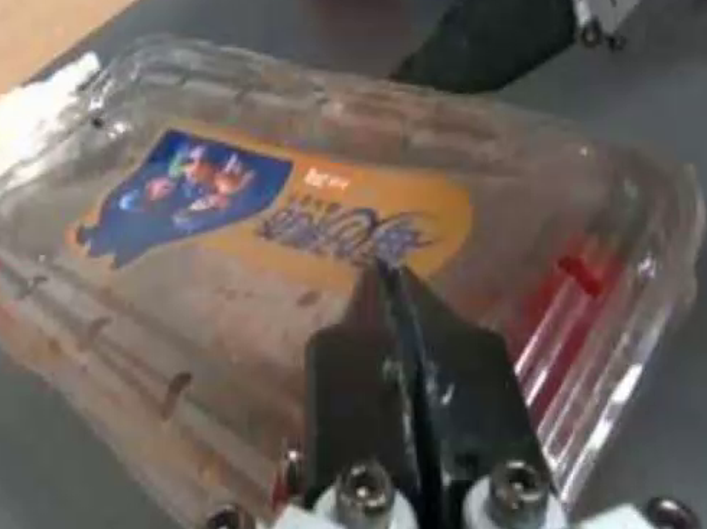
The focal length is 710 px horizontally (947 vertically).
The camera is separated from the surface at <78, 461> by 7.3 inches.
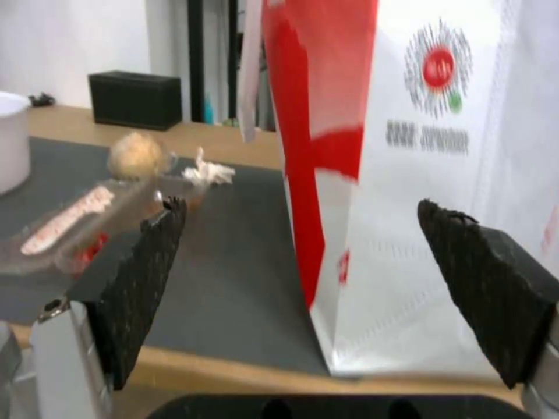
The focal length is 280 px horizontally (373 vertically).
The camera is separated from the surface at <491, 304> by 3.3 inches.
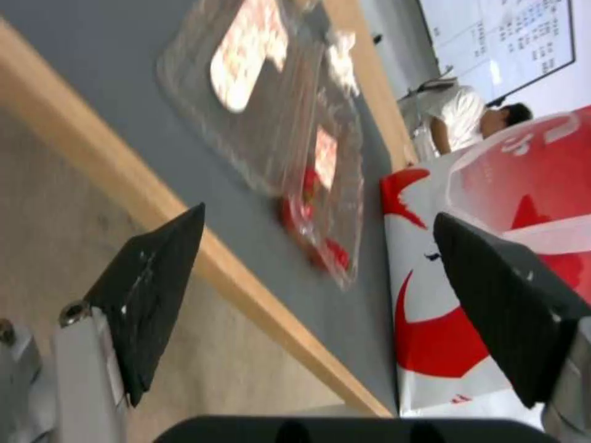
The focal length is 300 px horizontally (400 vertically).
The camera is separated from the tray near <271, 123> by 10.5 inches.
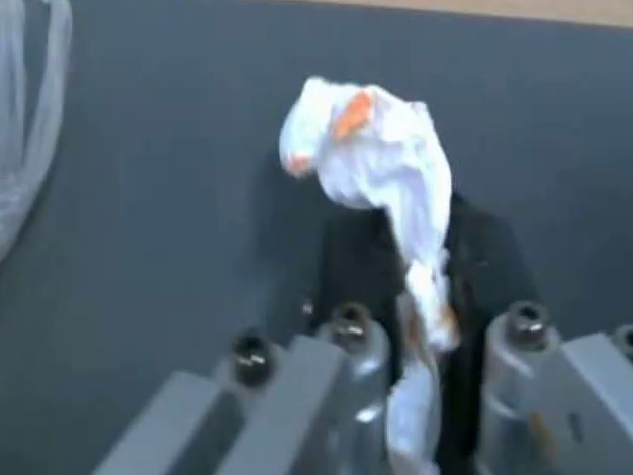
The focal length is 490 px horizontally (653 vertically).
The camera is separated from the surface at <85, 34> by 5.7 inches.
